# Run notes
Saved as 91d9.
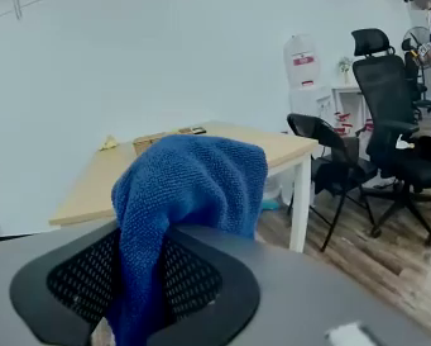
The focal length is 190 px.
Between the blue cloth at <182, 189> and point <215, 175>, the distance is 22 millimetres.
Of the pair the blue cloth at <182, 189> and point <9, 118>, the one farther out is point <9, 118>.
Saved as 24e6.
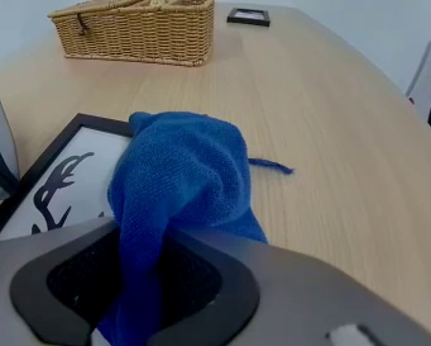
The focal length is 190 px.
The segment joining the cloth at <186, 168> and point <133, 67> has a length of 246 millimetres.
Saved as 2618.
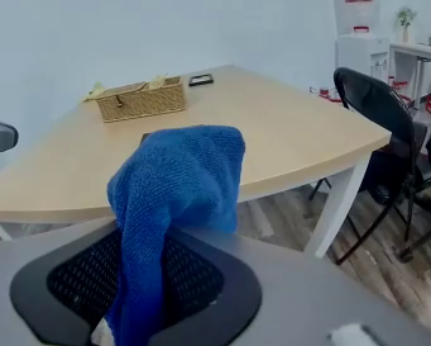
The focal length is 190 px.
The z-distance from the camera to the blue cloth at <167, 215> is 97 millimetres.
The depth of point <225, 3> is 894 millimetres.
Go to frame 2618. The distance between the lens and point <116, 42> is 837 millimetres.
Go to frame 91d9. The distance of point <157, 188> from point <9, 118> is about 1804 millimetres.
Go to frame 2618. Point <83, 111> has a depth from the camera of 769 millimetres.
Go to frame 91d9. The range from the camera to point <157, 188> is 90 millimetres.
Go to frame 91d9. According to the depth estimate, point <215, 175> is 112 millimetres from the camera.
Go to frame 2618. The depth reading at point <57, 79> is 830 millimetres.
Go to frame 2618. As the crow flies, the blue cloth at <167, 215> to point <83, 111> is 978 millimetres.
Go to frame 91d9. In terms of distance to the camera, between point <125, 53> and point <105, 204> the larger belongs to point <125, 53>.
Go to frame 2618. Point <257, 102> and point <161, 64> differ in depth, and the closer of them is point <257, 102>.
